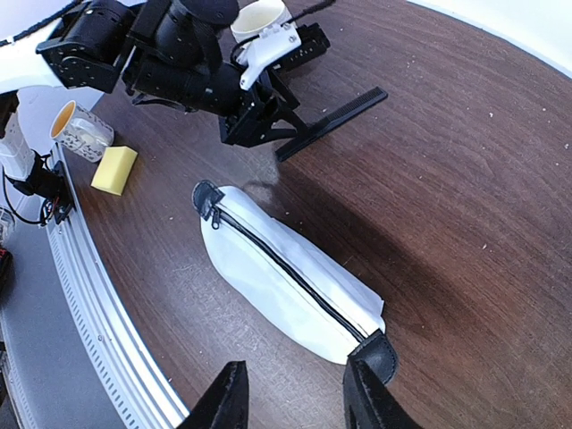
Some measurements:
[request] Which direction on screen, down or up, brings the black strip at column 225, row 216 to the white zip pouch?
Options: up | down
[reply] down
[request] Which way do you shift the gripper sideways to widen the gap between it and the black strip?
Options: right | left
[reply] right
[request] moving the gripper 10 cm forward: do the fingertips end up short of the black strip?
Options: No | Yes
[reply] Yes
